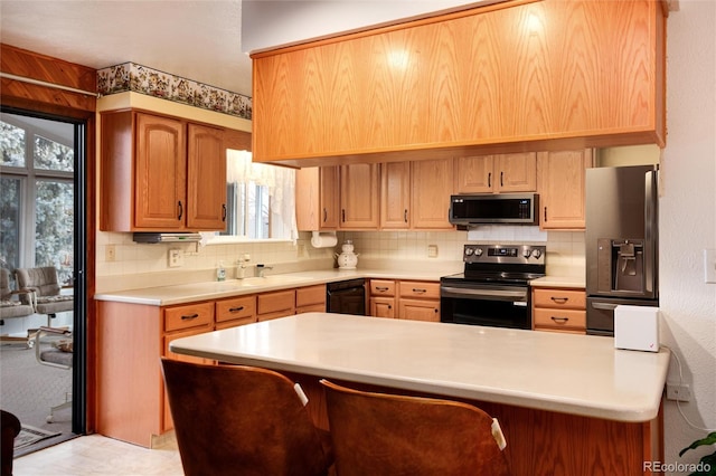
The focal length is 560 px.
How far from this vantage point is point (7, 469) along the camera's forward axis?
1775 millimetres

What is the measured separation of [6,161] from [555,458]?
4369 mm

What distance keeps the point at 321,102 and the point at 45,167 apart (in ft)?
9.10

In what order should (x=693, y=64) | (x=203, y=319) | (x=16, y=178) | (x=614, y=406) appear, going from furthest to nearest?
(x=16, y=178) > (x=203, y=319) > (x=693, y=64) > (x=614, y=406)

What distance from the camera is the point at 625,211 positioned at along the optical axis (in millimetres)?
3668

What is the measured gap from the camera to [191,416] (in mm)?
1636

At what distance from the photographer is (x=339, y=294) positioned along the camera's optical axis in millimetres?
4699

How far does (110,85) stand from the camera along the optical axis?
365 centimetres

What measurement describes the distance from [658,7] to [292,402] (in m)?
1.65

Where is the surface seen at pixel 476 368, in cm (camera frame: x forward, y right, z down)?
(168, 35, 39)

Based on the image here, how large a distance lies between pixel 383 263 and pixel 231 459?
13.6 ft

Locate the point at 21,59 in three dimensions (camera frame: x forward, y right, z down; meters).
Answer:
(3.26, -1.95, -1.03)

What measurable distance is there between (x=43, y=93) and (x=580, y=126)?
3.07 metres

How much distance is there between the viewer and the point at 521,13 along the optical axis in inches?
74.1

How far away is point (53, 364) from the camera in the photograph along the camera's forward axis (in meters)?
3.78

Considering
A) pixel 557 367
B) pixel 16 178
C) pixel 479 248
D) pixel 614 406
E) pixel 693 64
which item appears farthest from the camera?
pixel 479 248

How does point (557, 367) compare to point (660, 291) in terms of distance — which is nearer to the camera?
point (557, 367)

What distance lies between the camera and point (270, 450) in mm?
1570

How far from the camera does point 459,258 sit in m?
5.21

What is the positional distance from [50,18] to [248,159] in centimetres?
204

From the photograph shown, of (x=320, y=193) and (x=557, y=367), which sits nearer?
(x=557, y=367)

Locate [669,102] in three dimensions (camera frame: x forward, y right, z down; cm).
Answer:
(209, 115, -50)

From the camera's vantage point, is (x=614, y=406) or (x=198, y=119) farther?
(x=198, y=119)
